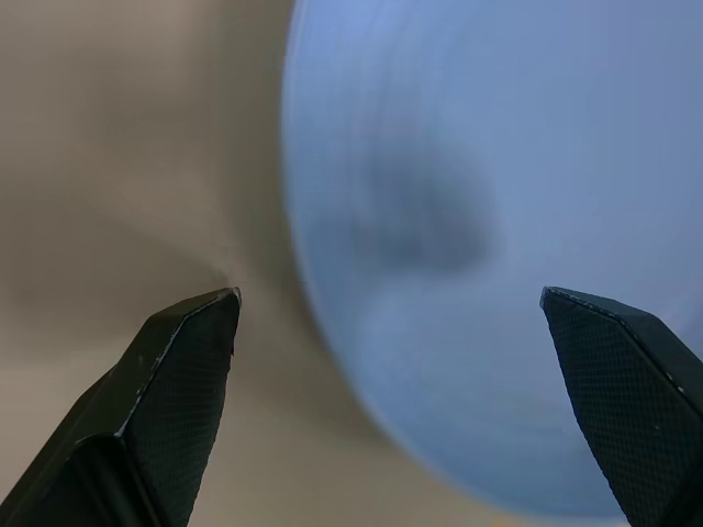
Q: Which is farther out, the point at 212,116 or the point at 636,479?
A: The point at 212,116
Q: i need the depth for the point at 512,272
Give it in cm.
A: 11.6 cm
Q: Which is nearer to us in this shot, the point at 204,389 or the blue plate near 494,219?
A: The point at 204,389
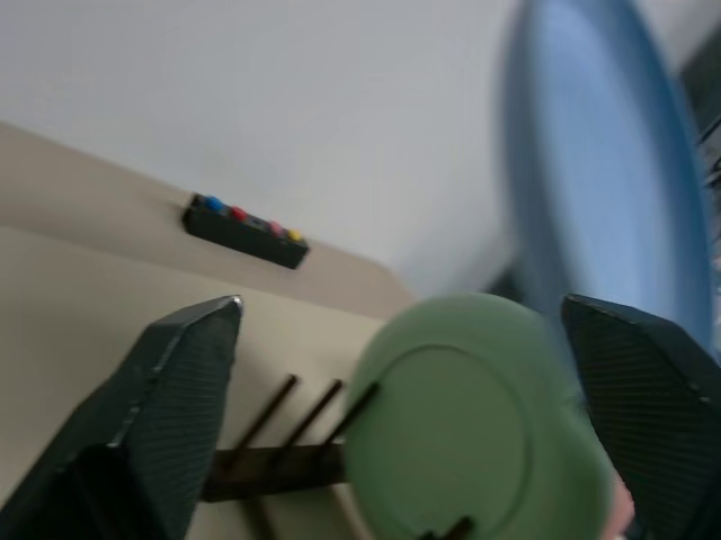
Q: Which is farther out, the point at 647,416 or the point at 389,398?
A: The point at 389,398
Q: i need the depth for the point at 107,396
Give it in cm.
A: 6.1 cm
Q: Which is nearer to us in this shot, the point at 106,394 or the point at 132,172?
A: The point at 106,394
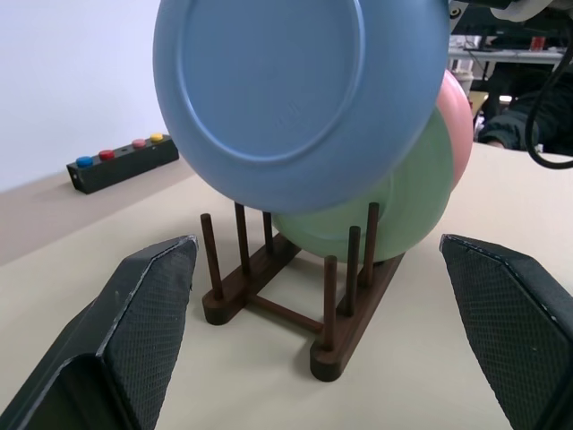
Q: Which is farther out, the green plate near 394,215 or the blue plate near 296,89?
A: The green plate
Q: i need the depth for the point at 63,191
Give it in cm.
A: 53.2 cm
Q: Which is nearer to us in this shot, the point at 172,101 or the point at 255,82?
A: The point at 255,82
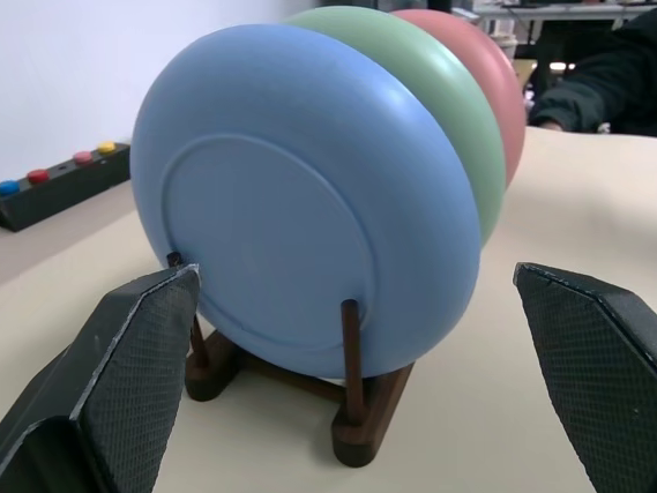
Q: Which is farther out, the point at 255,293 or the blue plate near 293,203?
A: The point at 255,293
Q: i need the depth for the point at 381,236
Give it in cm.
A: 17.8 cm
Q: Which is nearer to us in this shot, the point at 367,315 or the point at 76,179?
A: The point at 367,315
